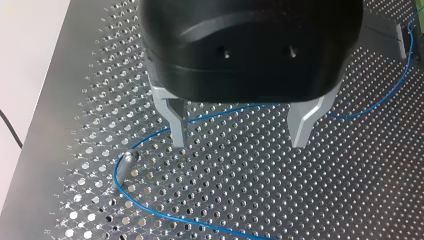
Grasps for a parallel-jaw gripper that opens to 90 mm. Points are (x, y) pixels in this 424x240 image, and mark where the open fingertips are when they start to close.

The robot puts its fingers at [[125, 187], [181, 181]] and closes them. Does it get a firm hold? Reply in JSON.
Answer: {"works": false, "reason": "misses"}

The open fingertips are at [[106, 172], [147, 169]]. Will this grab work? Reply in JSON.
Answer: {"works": true}

